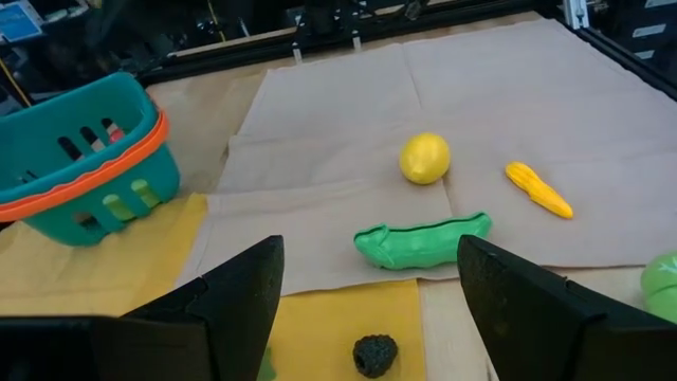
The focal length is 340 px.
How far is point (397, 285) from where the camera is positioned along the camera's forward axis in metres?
0.239

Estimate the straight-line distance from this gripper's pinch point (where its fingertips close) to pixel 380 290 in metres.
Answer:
0.139

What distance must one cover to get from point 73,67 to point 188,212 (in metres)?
3.739

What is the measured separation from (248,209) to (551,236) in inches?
10.07

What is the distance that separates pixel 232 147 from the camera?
1.382 ft

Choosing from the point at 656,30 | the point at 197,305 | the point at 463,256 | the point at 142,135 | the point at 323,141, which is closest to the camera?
the point at 197,305

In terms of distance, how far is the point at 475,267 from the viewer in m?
0.093

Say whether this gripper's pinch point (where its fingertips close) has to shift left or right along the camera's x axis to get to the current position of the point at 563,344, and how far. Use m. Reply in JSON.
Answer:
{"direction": "right", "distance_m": 0.030}

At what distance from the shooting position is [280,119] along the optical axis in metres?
0.451

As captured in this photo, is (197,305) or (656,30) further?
(656,30)

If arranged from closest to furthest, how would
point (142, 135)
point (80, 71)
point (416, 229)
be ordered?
1. point (416, 229)
2. point (142, 135)
3. point (80, 71)

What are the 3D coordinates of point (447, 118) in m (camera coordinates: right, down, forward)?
(0.117, -0.084, 0.377)

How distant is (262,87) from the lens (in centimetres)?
54.2

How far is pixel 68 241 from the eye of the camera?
31.9 centimetres

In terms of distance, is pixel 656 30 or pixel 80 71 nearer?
pixel 656 30

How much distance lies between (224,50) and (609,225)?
26.94 inches

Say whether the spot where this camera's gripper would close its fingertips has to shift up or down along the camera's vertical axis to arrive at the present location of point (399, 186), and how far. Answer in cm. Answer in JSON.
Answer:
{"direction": "up", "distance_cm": 2.6}

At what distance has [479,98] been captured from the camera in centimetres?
39.4

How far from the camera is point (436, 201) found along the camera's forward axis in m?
0.289

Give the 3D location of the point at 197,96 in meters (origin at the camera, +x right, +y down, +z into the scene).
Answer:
(-0.241, -0.162, 0.570)

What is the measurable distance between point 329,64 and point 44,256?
17.53 inches

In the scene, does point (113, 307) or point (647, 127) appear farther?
point (647, 127)

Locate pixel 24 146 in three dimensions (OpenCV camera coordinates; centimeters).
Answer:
(-37.6, -5.6, 40.2)

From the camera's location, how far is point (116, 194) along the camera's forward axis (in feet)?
1.025

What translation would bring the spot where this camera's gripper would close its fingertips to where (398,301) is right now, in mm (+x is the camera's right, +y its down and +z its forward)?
(28, 53, 121)

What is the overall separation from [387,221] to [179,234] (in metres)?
0.197

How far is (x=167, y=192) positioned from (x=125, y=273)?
0.091 meters
